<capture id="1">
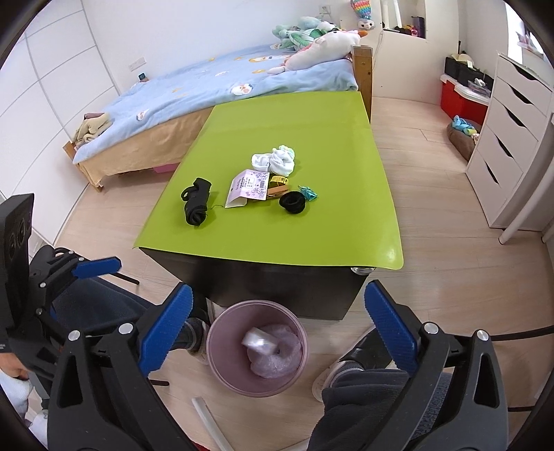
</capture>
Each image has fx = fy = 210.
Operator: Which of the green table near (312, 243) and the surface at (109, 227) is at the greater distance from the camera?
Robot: The surface at (109, 227).
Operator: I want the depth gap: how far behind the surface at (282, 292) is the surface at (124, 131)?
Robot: 42.8 cm.
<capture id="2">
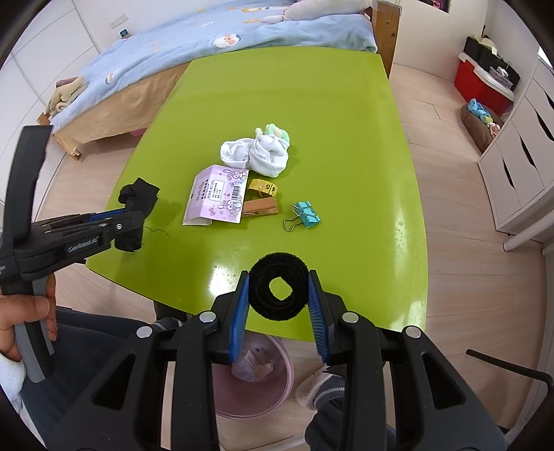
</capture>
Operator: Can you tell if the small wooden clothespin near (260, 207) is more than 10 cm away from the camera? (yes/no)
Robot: Yes.
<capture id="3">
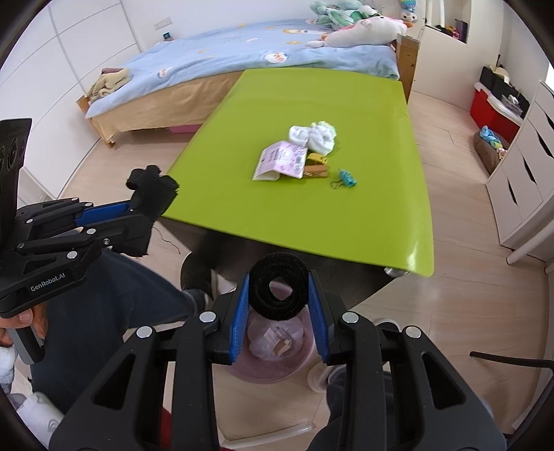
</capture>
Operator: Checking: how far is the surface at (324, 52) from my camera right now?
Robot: 50.7 cm.
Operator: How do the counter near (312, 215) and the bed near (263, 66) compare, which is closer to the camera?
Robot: The counter.
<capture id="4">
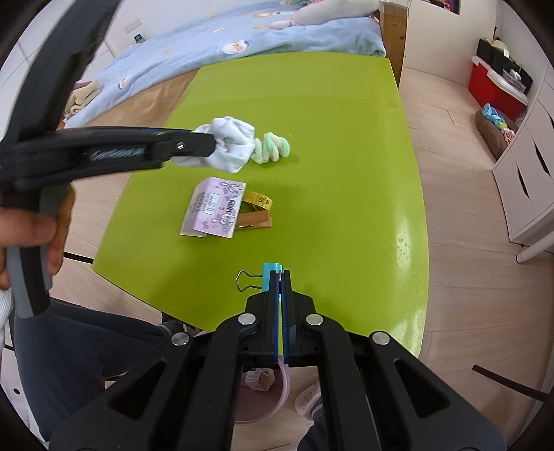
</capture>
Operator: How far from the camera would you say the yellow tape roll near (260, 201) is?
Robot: 20.8 cm.
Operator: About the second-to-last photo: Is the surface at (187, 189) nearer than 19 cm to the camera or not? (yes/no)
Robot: No.
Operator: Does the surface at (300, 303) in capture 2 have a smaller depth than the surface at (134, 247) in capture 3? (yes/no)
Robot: Yes.
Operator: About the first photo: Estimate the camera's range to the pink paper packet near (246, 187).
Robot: 33.3 cm.
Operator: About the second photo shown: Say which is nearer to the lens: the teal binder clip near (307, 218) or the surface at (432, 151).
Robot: The teal binder clip near (307, 218).
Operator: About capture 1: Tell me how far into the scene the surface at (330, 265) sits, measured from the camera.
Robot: 25.7 cm.
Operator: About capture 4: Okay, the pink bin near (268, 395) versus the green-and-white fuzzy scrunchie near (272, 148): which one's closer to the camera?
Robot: The green-and-white fuzzy scrunchie.
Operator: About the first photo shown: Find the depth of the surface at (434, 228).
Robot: 64.7 cm.
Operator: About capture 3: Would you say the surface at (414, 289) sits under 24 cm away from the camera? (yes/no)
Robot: No.
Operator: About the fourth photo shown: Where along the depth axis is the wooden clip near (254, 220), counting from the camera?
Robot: 20.7 cm.
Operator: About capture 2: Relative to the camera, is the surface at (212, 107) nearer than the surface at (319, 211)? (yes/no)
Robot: No.
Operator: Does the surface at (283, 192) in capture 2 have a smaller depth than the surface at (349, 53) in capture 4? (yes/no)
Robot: Yes.
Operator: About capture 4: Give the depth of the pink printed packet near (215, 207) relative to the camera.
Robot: 21.2 cm.
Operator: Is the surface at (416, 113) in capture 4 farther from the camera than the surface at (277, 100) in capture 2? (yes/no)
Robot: Yes.
